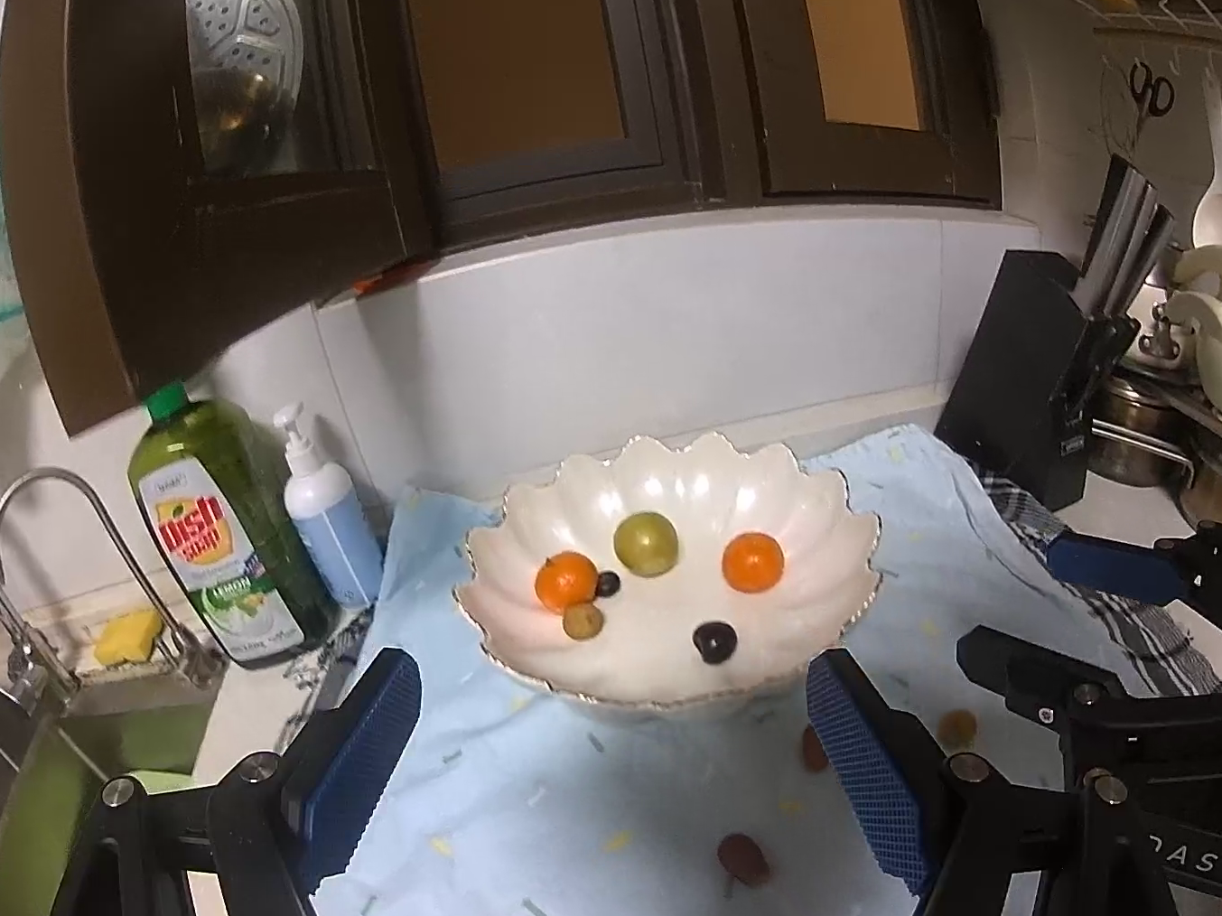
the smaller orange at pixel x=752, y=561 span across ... 1.8 inches
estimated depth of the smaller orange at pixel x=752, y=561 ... 15.0 inches
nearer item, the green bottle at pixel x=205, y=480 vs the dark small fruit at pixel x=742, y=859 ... the dark small fruit
